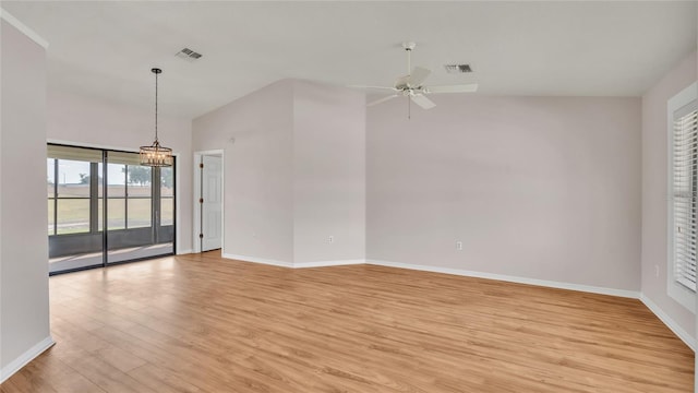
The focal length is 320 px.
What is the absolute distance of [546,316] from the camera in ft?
11.5

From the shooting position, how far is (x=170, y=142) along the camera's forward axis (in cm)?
657

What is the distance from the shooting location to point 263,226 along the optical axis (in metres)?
5.91

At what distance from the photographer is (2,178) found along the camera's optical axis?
2.31 meters

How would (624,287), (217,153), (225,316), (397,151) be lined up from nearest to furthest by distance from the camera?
(225,316), (624,287), (397,151), (217,153)

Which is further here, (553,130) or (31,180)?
(553,130)

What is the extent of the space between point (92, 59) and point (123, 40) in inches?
30.5

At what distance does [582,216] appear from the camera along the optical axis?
174 inches

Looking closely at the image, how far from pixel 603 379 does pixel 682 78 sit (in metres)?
2.88

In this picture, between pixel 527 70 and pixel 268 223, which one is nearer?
pixel 527 70

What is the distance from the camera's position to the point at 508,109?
4859mm

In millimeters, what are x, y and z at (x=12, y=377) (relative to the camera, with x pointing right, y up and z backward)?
(-2409, -1292, -2301)

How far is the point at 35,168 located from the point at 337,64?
138 inches

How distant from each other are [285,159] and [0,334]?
396cm

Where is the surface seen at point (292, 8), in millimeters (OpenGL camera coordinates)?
(-550, 1841, -3145)

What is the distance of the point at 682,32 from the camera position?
2607 mm

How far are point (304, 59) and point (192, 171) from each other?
3.95 metres

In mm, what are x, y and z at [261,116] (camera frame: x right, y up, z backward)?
(-1625, 1484, -5949)

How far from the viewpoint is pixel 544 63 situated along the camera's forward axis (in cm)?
357

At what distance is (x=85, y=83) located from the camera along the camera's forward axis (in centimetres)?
481

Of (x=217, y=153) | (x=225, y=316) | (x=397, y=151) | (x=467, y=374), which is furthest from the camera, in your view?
(x=217, y=153)

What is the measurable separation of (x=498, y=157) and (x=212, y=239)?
6.12 metres

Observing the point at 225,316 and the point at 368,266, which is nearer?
the point at 225,316
